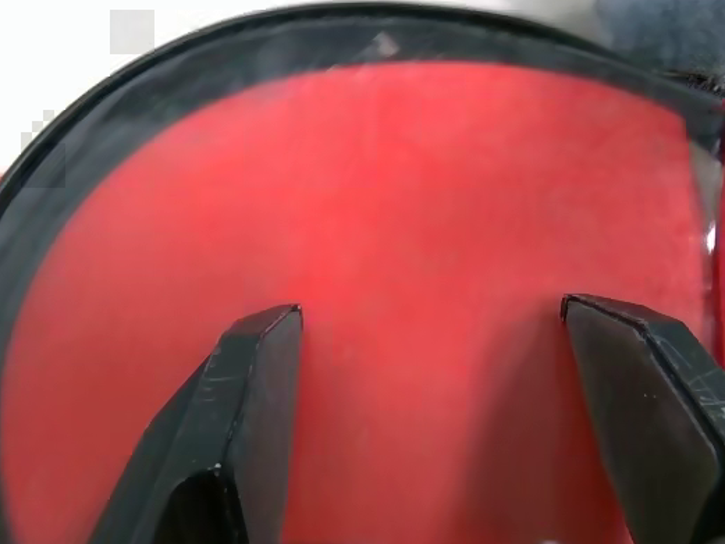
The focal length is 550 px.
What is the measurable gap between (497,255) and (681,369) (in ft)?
0.163

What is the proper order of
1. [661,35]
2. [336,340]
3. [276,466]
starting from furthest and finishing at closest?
1. [661,35]
2. [336,340]
3. [276,466]

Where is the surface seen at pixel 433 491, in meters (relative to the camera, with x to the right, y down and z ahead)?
(0.012, 0.037, 0.094)

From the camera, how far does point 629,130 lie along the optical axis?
0.127 metres

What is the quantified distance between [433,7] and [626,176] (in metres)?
0.070

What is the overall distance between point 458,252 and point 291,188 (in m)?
0.040

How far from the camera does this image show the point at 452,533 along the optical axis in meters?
0.091

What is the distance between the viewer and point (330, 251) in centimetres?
11.5

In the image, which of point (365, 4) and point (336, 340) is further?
point (365, 4)

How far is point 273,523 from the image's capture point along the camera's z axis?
75 mm

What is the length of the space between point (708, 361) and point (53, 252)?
0.119 m

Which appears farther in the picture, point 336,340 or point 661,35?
point 661,35

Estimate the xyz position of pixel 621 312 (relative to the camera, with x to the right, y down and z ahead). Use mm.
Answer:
(41, 6, 85)

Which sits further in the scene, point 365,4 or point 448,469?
point 365,4

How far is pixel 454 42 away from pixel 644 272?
0.077 meters

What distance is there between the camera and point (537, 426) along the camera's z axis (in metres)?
0.098

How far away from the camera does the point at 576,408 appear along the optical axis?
9.8 cm

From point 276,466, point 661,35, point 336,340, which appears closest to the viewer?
point 276,466

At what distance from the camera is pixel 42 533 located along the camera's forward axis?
0.089 meters

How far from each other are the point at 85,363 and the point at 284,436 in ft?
0.144

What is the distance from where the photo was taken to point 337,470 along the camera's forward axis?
0.096 metres

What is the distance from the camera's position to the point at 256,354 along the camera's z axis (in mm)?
77

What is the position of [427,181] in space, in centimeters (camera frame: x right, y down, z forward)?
(1.5, -2.0, 12.3)
